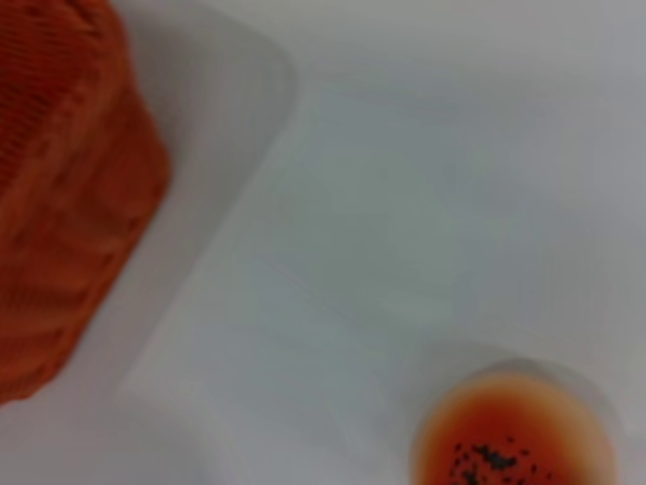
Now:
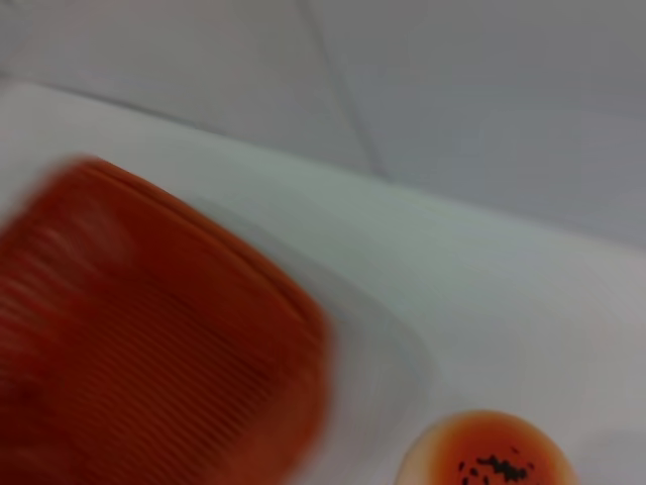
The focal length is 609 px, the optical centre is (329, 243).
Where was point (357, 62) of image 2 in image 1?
out of view
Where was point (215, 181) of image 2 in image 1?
out of view
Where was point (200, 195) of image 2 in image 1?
out of view
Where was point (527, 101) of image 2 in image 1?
out of view
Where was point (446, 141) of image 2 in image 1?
out of view
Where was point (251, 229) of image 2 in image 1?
out of view
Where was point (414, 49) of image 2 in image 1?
out of view
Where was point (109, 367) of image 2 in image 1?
out of view
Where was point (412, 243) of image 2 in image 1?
out of view
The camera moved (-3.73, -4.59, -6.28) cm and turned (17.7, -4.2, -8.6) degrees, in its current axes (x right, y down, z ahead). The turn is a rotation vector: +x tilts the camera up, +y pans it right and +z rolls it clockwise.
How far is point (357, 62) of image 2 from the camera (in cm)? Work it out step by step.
In image 1: out of view, so can't triangulate
Estimated depth: about 35.4 cm
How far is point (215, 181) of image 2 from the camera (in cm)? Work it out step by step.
In image 1: out of view, so can't triangulate
Estimated depth: about 54.0 cm
